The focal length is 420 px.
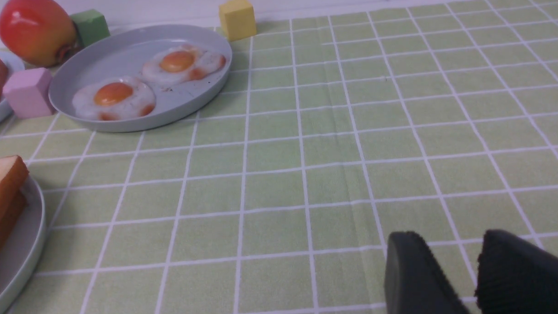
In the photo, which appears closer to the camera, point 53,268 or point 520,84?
point 53,268

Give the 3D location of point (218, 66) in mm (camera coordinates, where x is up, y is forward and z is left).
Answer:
(96, 444, 64)

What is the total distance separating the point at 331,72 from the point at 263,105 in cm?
8.3

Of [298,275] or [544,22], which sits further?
[544,22]

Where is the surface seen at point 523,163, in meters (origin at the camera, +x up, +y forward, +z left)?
(-0.005, 0.309, -0.182)

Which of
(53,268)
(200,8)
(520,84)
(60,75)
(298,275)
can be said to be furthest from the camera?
(200,8)

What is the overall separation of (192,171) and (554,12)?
17.18 inches

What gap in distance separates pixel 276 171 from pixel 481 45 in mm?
267

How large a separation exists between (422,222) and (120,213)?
8.58 inches

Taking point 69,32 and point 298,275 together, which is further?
point 69,32

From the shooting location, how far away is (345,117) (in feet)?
1.217

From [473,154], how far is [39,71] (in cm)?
40.8

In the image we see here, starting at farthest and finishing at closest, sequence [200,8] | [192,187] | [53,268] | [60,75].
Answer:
[200,8] → [60,75] → [192,187] → [53,268]

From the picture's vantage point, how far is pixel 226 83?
1.414ft

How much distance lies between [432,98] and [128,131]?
0.278m

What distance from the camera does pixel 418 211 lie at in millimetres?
288

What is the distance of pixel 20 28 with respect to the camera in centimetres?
44.6

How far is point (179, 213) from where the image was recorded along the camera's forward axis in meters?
0.308

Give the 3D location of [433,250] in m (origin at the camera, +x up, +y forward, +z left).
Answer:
(-0.060, 0.265, -0.099)

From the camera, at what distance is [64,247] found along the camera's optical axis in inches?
11.65

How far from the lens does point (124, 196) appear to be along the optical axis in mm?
327

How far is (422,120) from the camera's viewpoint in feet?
1.174

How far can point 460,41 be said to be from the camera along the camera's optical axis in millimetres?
443
